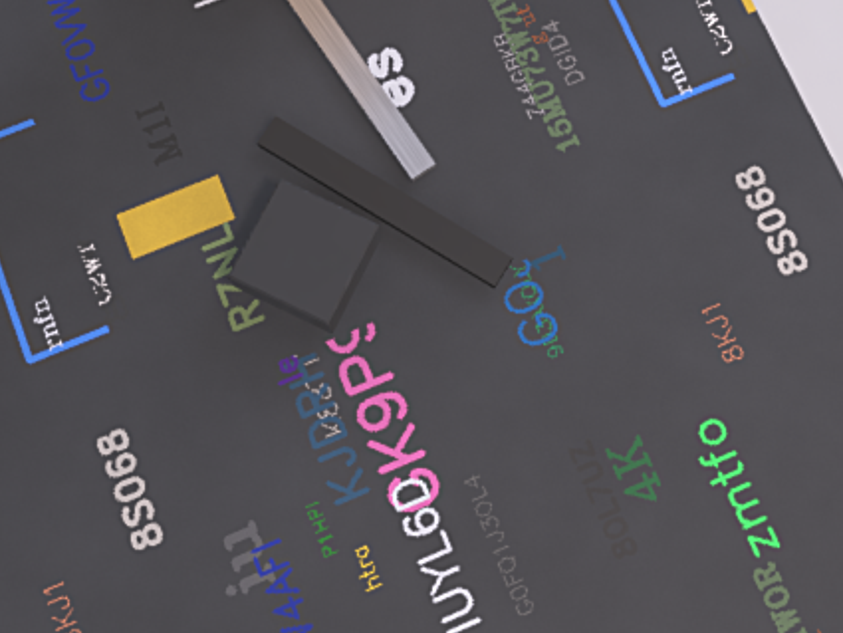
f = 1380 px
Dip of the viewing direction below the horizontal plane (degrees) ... 79
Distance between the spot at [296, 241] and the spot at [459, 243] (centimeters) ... 5
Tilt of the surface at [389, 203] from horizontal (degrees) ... 0
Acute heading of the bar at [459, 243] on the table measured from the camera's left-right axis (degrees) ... 32
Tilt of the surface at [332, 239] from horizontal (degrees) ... 0
